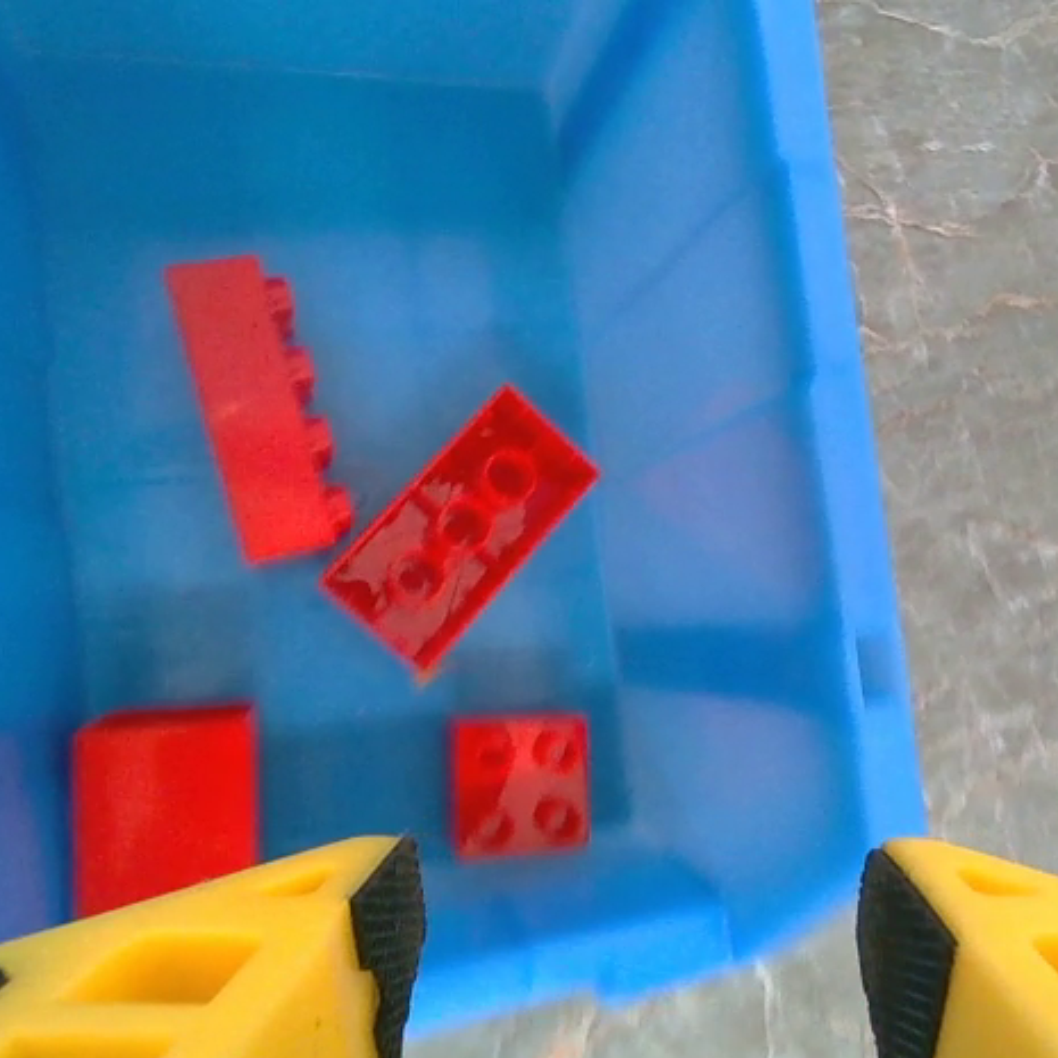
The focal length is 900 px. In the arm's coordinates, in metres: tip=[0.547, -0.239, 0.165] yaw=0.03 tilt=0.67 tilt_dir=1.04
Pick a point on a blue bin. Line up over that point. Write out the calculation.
Blue bin: at (711, 342)
Going straight down, the gripper lands at: (431, 747)
Gap right in the picture: about 0.042 m
Gap up in the picture: about 0.083 m
Picture right, in the arm's axes = (cos(yaw), sin(yaw)) = (cos(0.03), sin(0.03)) = (1.000, 0.030)
Picture up, in the arm's axes = (-sin(yaw), cos(yaw)) = (-0.030, 1.000)
Move = gap right * picture right + gap up * picture up = 0.042 * (1.000, 0.030) + 0.083 * (-0.030, 1.000) = (0.040, 0.084) m
Target = tip + move = (0.547, -0.239) + (0.040, 0.084) = (0.587, -0.155) m
Length of the move = sqrt(0.040^2 + 0.084^2) = 0.093 m
Lined up already (within 0.02 m)? 0.093 >= 0.02, so no
